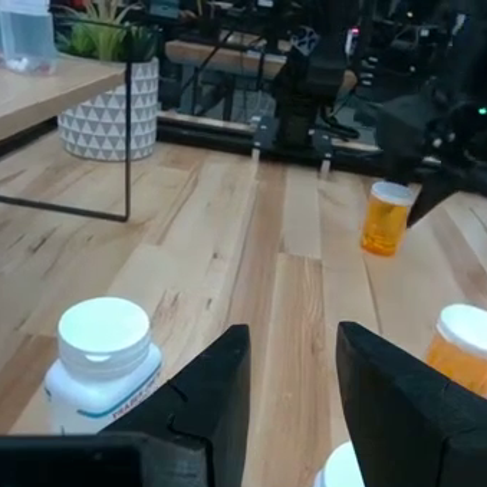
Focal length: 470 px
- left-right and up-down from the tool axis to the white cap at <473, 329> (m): right 0.119, down 0.073
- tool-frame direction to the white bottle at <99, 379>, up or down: down
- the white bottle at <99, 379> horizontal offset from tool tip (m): left 0.074
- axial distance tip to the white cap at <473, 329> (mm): 144
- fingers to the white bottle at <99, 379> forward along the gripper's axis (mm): 70
